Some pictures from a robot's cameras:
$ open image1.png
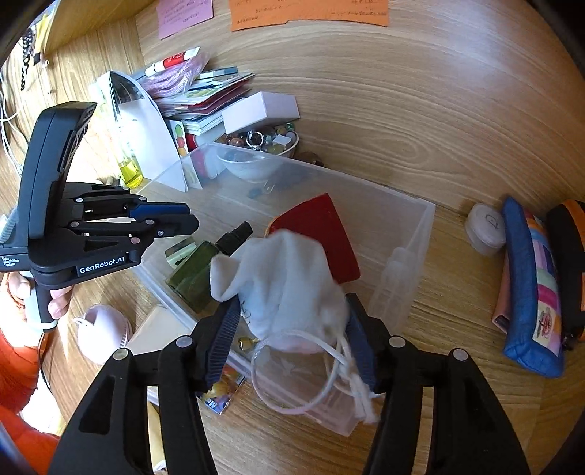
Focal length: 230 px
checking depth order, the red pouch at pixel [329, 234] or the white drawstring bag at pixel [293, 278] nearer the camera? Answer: white drawstring bag
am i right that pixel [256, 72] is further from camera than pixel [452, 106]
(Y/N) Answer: Y
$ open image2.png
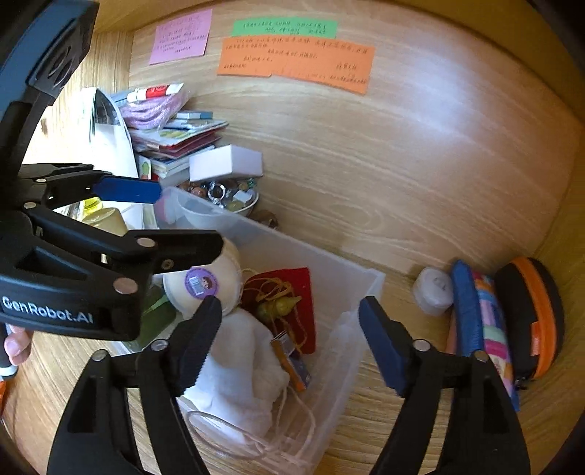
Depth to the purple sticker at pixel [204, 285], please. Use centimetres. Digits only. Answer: 17.1
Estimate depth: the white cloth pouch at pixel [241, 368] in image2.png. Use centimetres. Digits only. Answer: 11.0
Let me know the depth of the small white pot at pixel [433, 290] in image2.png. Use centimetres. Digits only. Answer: 24.3
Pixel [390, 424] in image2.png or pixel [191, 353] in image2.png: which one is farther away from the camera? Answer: pixel [390, 424] in image2.png
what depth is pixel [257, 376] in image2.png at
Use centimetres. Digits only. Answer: 12.3
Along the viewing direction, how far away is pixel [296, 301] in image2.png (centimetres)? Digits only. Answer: 18.9
